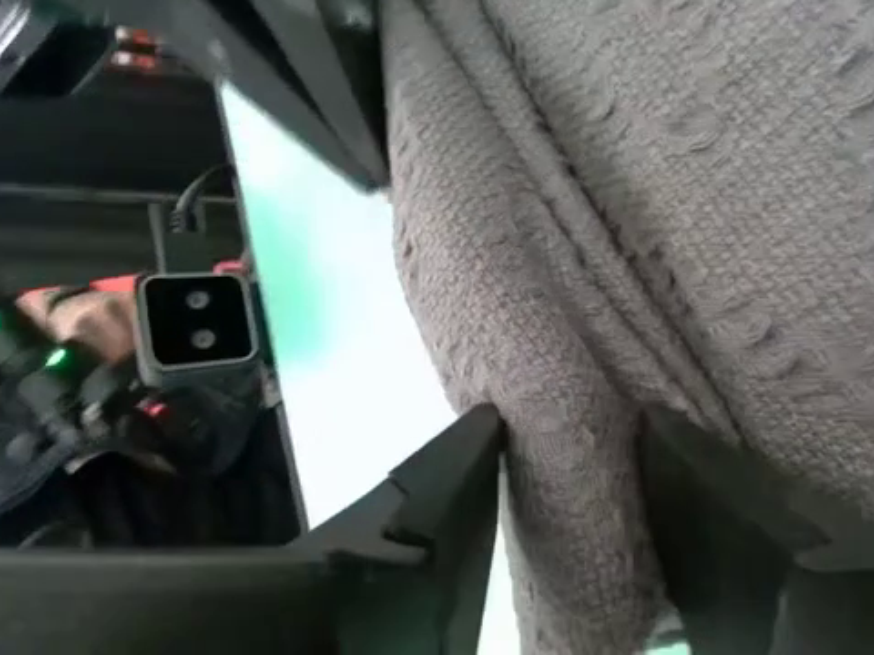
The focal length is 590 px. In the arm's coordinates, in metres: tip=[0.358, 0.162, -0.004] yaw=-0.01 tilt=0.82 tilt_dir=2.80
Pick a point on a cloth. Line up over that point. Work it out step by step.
Cloth: pixel (740, 199)
Spot straight below the gripper: (571, 430)
Error right in the picture ≈ 0.023 m
Error up in the picture ≈ 0.041 m
Picture right, in the arm's axes = (cos(yaw), sin(yaw)) = (cos(-0.01), sin(-0.01)) = (1.000, -0.010)
Picture up, in the arm's axes = (-sin(yaw), cos(yaw)) = (0.010, 1.000)
Move = error right · picture right + error up · picture up = 0.023 · (1.000, -0.010) + 0.041 · (0.010, 1.000) = (0.023, 0.041) m
Target = tip + move = (0.358, 0.162) + (0.023, 0.041) = (0.381, 0.203) m
Length of the move = √(0.023² + 0.041²) = 0.047 m
Lined up already (within 0.02 m)? 0.047 ≥ 0.02, so no
